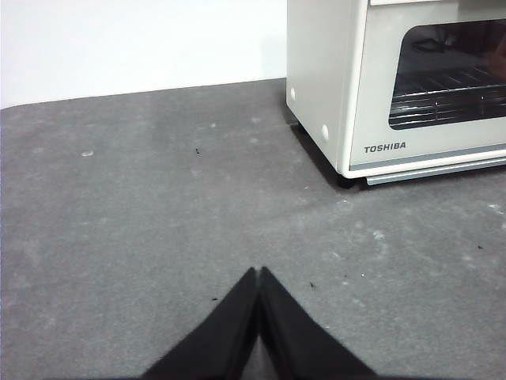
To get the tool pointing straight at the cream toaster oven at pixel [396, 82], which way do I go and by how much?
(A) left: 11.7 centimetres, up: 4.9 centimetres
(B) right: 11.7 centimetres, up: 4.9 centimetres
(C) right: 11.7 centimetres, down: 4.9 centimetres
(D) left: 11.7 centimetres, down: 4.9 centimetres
(B) right: 11.7 centimetres, up: 4.9 centimetres
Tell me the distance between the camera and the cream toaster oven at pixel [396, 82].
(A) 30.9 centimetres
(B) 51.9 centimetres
(A) 30.9 centimetres
